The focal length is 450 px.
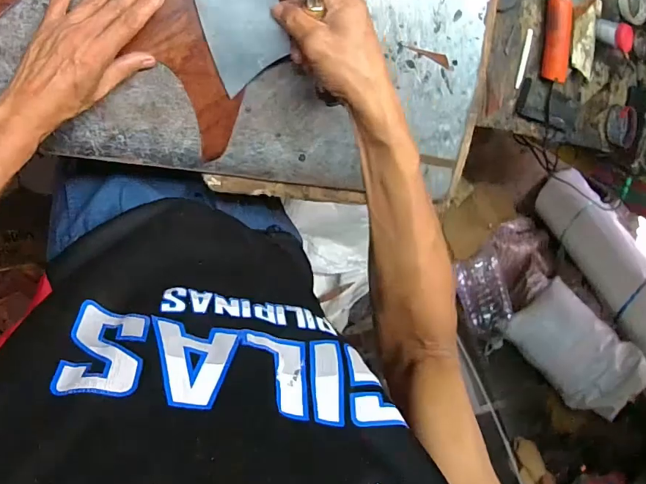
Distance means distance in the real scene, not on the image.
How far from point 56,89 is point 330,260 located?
0.76m

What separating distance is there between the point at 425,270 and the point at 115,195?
349 millimetres

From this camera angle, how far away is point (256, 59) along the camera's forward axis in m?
0.38

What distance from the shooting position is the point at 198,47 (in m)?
0.37

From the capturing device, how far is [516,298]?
1.75 meters

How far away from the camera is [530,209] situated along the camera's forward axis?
1.94 metres

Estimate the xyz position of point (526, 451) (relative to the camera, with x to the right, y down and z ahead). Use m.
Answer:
(0.806, 0.759, 1.401)

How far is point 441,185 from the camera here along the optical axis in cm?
53.8

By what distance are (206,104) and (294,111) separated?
0.09m

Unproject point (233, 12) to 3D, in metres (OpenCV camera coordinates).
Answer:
(-0.069, -0.200, 0.353)

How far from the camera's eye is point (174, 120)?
1.303ft

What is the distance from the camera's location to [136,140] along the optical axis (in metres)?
0.39

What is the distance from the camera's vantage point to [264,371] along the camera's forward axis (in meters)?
0.27

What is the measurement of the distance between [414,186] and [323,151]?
13.8 cm

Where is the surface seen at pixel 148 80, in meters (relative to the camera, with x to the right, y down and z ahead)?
(-0.156, -0.148, 0.371)

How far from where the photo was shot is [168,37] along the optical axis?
1.168ft
